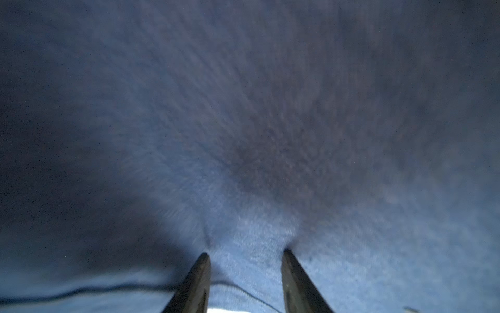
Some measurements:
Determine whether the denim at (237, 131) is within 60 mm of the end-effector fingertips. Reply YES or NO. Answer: NO
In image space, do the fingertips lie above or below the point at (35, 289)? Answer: above
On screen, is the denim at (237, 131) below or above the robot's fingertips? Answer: above
